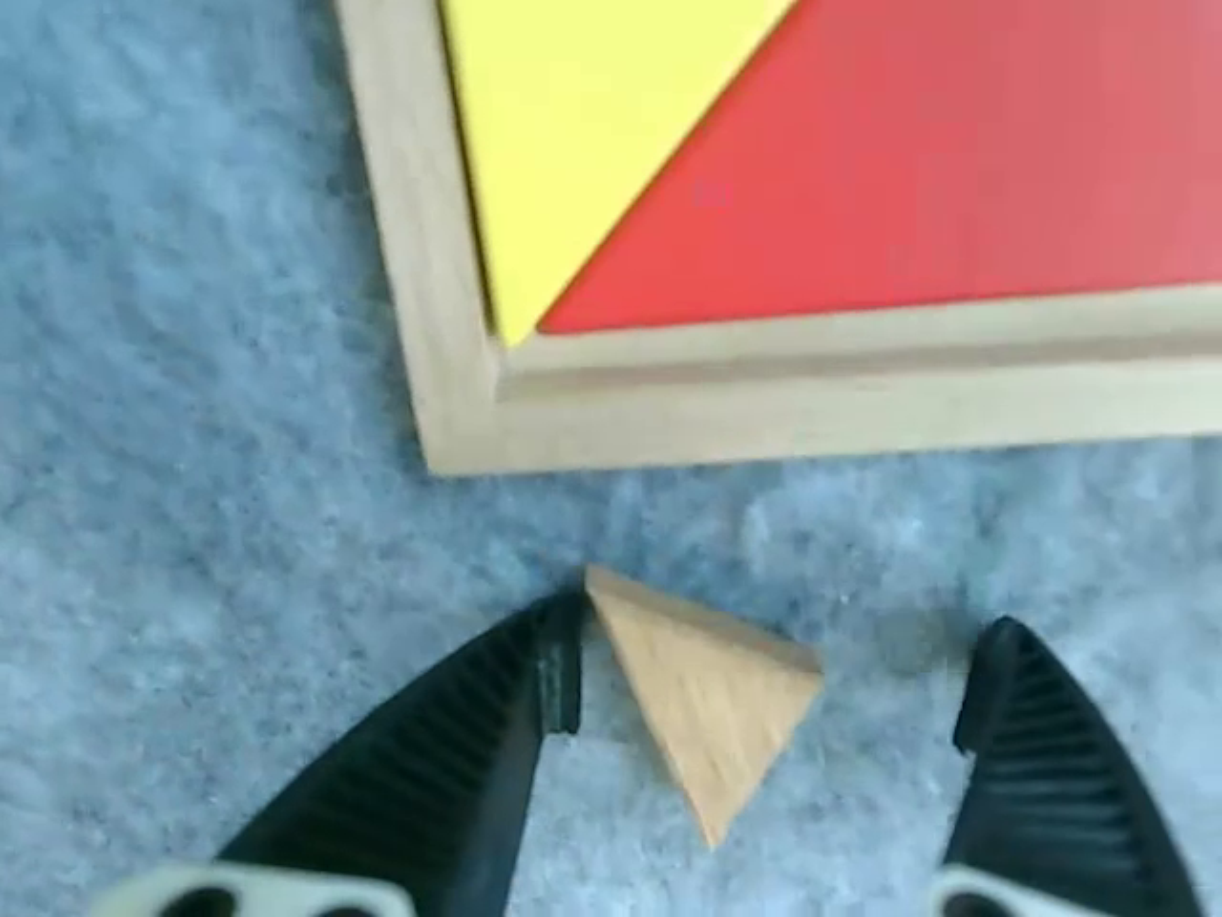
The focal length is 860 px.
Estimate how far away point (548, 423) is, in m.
0.097
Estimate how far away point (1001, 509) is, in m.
0.110
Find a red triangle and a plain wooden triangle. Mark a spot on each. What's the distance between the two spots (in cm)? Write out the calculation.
Red triangle: pixel (905, 151), depth ≈ 8.4 cm
Plain wooden triangle: pixel (722, 688), depth ≈ 11.2 cm
Offset across the image ≈ 6.1 cm
Depth offset = 11.2 - 8.4 = 2.8 cm
Distance = √(offset across the image² + depth offset²) = √(6.1² + 2.8²) = 6.7 cm
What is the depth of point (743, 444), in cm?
9.7
